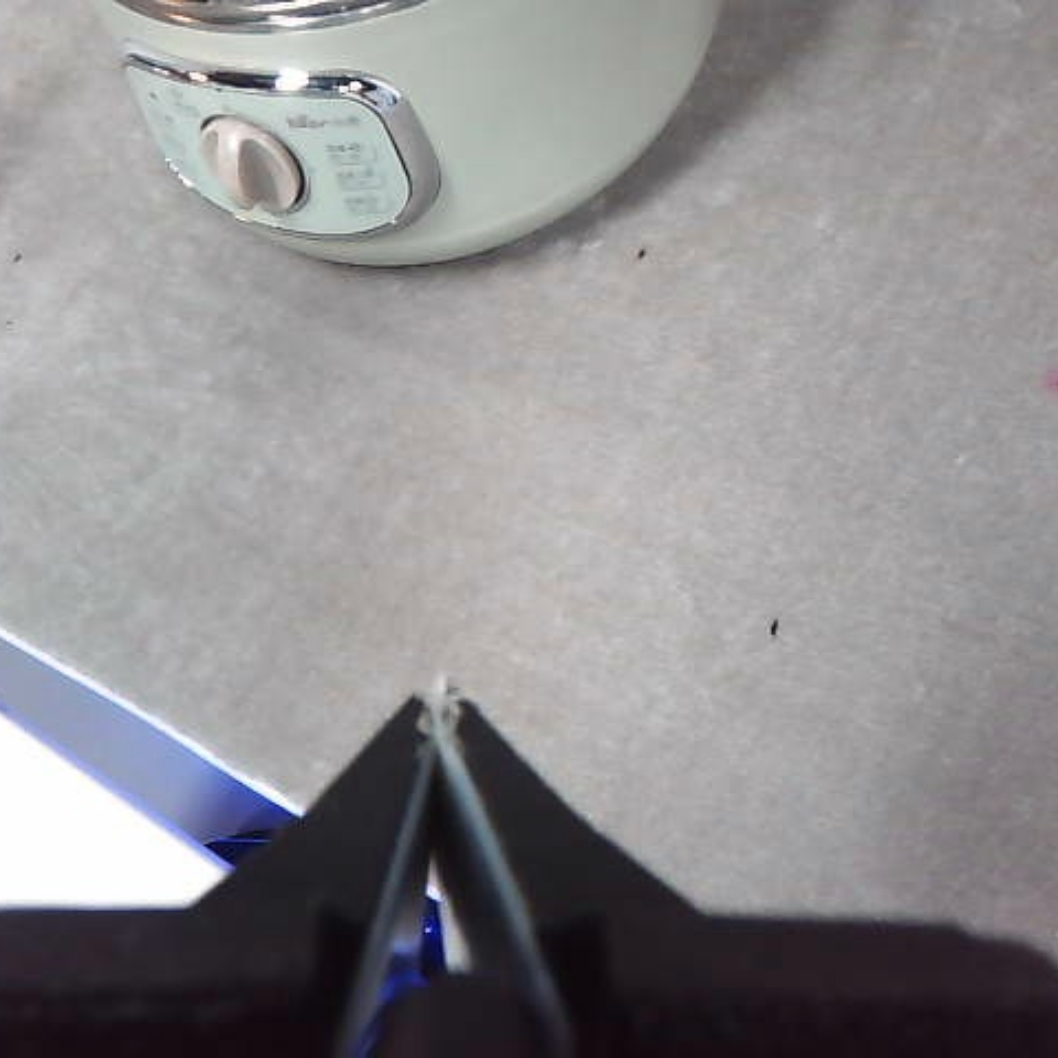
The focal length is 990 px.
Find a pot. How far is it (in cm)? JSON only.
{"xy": [499, 131], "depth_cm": 34.2}
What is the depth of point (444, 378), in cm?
40.2
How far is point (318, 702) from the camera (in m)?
0.359
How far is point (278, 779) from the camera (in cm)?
35.1
